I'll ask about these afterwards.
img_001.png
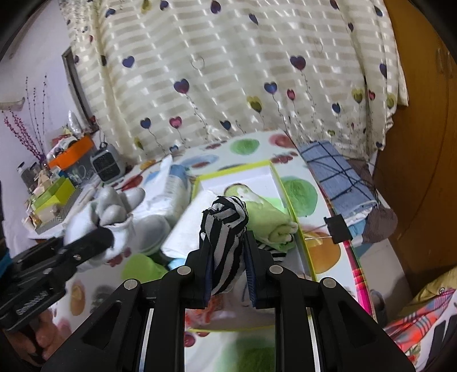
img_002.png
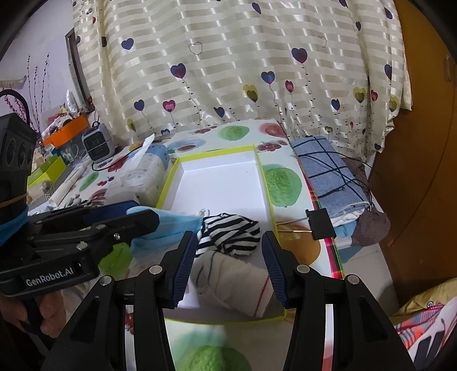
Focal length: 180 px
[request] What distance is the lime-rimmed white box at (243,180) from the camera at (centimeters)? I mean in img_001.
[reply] 35.5
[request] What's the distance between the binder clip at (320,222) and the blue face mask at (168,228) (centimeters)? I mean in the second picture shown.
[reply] 18.3
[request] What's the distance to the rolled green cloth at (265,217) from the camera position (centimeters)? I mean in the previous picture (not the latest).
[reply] 19.1
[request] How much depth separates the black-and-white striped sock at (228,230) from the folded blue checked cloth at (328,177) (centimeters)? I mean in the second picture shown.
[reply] 33.3
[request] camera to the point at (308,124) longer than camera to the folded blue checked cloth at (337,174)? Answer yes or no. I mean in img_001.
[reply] Yes
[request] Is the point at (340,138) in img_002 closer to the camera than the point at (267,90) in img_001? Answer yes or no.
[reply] No
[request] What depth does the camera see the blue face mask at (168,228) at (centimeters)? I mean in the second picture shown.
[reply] 16.2
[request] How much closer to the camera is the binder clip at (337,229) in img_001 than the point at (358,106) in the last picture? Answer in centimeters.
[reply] 31.8
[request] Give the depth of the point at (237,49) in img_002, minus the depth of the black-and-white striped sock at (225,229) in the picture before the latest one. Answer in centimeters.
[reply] 35.2
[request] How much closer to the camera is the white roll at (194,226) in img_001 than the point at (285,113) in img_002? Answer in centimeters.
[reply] 39.7
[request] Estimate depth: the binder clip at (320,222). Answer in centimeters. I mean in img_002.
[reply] 20.5
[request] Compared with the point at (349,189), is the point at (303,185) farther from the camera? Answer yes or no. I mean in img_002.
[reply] No
